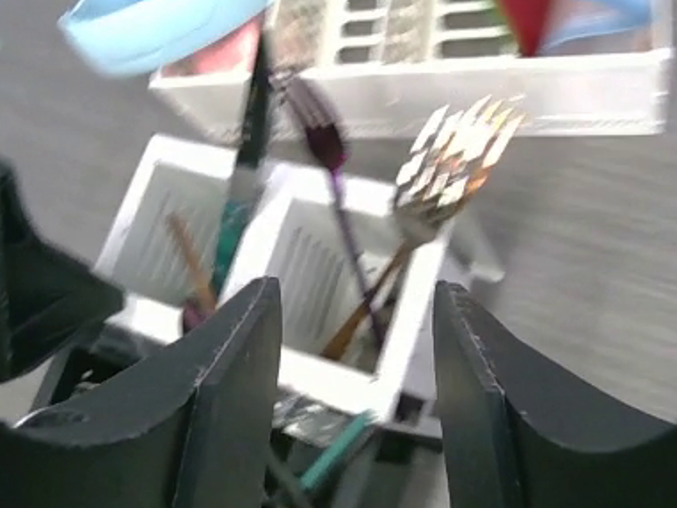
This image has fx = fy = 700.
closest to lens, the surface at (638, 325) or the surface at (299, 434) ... the surface at (299, 434)
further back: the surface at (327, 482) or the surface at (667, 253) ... the surface at (667, 253)
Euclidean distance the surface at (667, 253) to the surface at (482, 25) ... 207 mm
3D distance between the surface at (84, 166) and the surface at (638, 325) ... 449 mm
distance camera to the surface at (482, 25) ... 489 mm
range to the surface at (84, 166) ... 592 mm
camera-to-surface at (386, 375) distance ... 311 mm
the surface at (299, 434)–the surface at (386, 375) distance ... 47 mm
